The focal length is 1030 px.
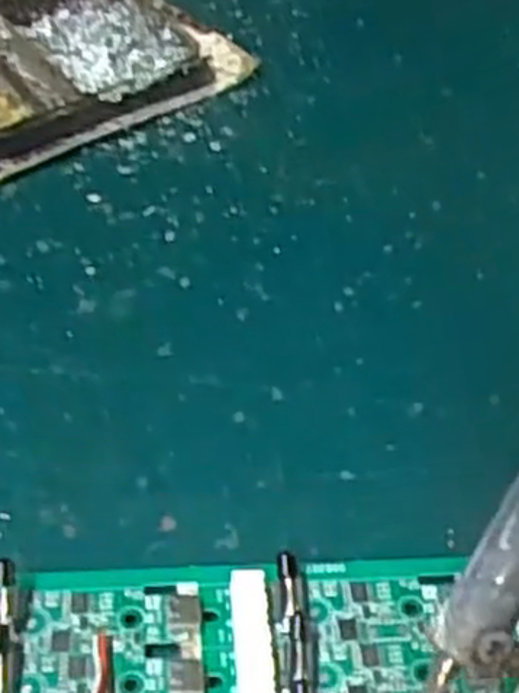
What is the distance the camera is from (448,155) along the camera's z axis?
358mm

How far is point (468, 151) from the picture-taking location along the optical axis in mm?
360

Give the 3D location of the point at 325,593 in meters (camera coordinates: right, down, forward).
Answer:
(0.015, 0.057, 0.232)

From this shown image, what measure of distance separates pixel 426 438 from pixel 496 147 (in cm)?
13.4

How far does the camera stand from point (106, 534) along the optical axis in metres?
0.243

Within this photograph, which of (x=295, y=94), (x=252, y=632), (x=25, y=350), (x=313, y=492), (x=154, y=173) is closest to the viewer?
(x=252, y=632)

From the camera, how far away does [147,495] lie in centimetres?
25.3

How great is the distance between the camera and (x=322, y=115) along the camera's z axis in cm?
37.4

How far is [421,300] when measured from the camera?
0.308 metres

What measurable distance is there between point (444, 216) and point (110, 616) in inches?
6.97

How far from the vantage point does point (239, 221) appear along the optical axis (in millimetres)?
331

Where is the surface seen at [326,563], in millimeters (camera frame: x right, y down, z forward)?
(16, 51, 238)

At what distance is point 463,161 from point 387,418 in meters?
0.119

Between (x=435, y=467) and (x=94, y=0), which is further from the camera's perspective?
(x=94, y=0)

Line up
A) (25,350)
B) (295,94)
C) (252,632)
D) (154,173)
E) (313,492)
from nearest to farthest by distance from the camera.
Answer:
(252,632) → (313,492) → (25,350) → (154,173) → (295,94)

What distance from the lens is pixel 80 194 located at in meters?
0.336

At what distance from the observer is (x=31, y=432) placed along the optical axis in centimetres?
26.5

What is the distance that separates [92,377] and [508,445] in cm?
11.3

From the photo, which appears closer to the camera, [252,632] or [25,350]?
[252,632]

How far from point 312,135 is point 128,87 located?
0.215 feet

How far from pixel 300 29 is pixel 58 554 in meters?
0.255

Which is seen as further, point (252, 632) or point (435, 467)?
point (435, 467)

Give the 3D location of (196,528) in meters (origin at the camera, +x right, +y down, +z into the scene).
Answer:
(-0.015, 0.044, 0.247)
